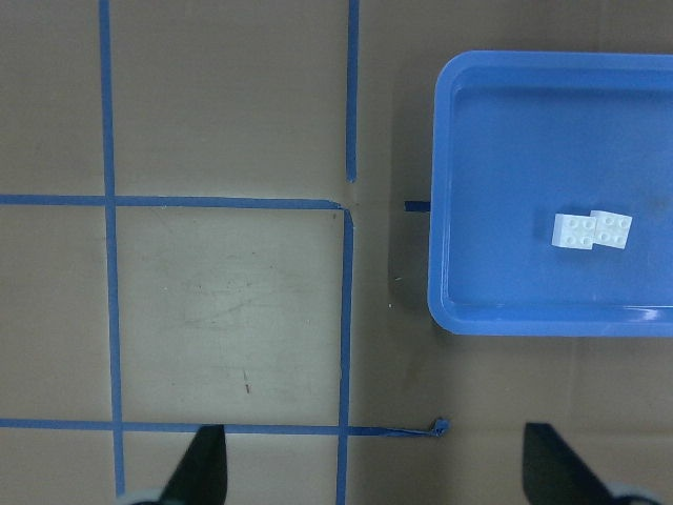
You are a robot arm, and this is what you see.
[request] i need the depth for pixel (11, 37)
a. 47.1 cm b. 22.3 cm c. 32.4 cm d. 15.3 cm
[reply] a.
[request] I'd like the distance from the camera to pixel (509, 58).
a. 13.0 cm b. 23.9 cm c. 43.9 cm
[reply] c.
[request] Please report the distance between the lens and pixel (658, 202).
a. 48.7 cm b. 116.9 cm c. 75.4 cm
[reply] a.
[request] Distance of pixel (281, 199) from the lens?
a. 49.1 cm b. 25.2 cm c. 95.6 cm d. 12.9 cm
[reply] a.
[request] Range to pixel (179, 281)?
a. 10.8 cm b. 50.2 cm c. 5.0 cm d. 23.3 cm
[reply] b.
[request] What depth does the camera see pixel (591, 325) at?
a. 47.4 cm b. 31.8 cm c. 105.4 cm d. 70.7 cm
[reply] a.
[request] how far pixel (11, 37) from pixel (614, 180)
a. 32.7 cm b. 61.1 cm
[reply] b.
